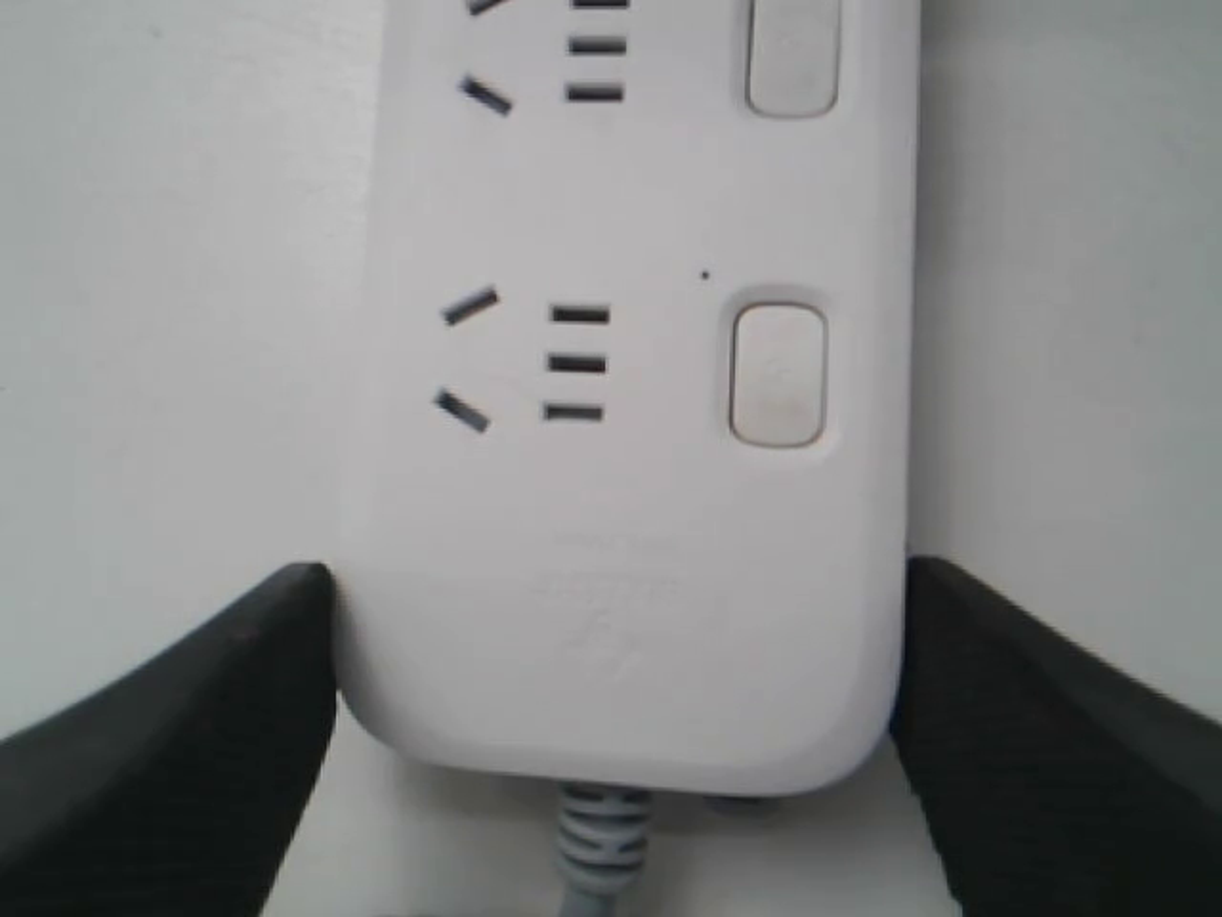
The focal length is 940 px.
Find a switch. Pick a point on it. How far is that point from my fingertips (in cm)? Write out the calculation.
Where the fingertips would meet: pixel (620, 667), depth ≈ 12.0 cm
Switch: pixel (778, 335), depth ≈ 11.4 cm
Forward = object depth − fingertip depth = 11.4 − 12.0 = -0.6 cm
Right of the fingertips ≈ 1.9 cm
Down from the fingertips ≈ -4.2 cm
Total distance = √(forward² + right² + down²) = √((-0.6)² + 1.9² + (-4.2)²) = 4.6 cm
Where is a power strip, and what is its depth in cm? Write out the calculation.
Position in the image: (621, 564)
Opposite edges: (363, 383), (905, 399)
Size in pixels = √((905 − 363)² + (399 − 383)²) = 542 px
Actual size ≈ 6.7 cm
Distance = focal length × actual size / size in pixels = 940 × 6.7 / 542 = 11.6 cm
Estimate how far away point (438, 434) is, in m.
0.117
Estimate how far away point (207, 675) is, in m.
0.087
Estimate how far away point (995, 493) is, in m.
0.136
